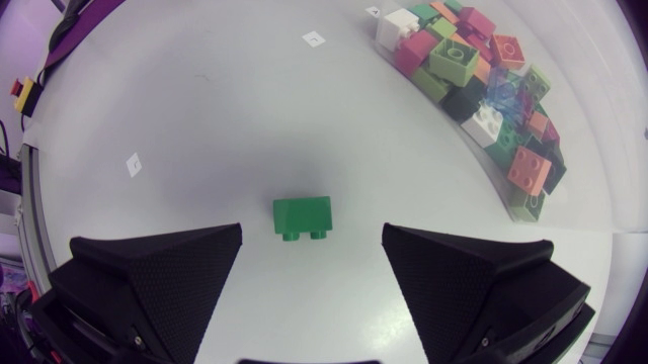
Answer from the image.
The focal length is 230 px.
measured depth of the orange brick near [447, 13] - 9.8 centimeters
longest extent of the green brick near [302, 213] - 3.1 centimeters
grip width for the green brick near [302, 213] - 1.8 centimeters
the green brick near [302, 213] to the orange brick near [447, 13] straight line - 14.9 centimeters
